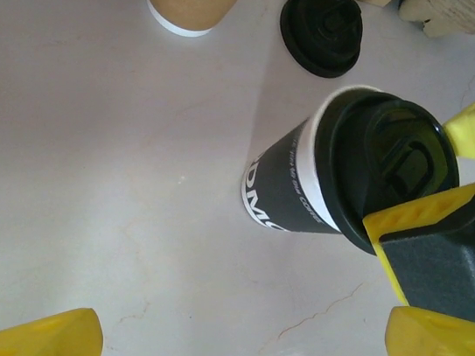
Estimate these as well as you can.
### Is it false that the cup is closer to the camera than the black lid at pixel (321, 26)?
no

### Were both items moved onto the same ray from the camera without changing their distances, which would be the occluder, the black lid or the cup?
the cup

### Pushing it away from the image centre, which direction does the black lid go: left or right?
right

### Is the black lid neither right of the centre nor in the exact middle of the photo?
no

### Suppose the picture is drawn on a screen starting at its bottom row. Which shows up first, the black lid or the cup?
the cup

